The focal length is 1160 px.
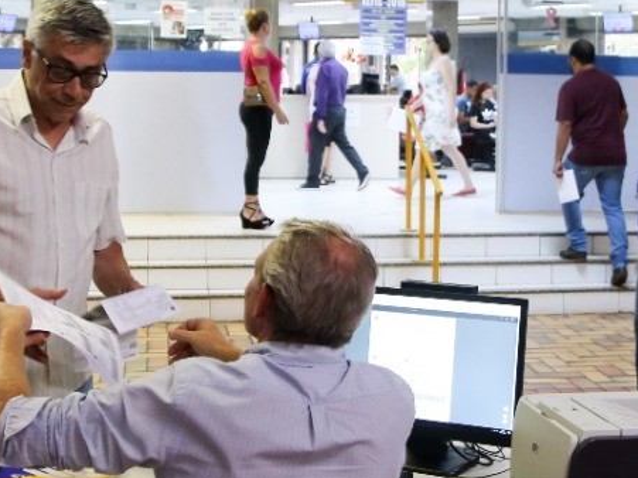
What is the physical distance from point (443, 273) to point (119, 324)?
570cm

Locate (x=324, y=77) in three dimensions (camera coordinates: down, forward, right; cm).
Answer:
(-137, 976, 5)

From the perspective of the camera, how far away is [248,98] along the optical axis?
774cm

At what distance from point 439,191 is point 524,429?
5025 millimetres

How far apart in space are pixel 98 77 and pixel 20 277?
46 centimetres

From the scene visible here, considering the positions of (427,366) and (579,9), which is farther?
(579,9)

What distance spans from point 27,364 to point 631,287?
19.6ft

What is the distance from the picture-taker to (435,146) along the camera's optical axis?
425 inches

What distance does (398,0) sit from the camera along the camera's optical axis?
988cm

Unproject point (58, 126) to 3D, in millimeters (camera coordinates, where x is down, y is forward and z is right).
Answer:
(-244, 2507, -565)

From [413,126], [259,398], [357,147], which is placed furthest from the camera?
[357,147]

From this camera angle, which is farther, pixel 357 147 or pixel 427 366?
pixel 357 147

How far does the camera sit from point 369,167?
42.1 ft

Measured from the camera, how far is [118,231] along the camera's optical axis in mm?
2719

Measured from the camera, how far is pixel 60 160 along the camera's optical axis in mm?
2492

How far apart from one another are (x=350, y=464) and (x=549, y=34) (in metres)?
8.12

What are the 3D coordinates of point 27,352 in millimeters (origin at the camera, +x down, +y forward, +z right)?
(213, 2190, -547)

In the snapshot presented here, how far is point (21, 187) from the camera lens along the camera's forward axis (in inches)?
95.3

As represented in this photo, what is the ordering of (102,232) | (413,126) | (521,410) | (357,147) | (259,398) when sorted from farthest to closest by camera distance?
(357,147), (413,126), (102,232), (521,410), (259,398)

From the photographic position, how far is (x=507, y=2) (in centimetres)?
898

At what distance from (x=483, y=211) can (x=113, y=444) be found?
8.10 meters

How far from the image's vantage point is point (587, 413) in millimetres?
2101

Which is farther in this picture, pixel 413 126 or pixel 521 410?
pixel 413 126
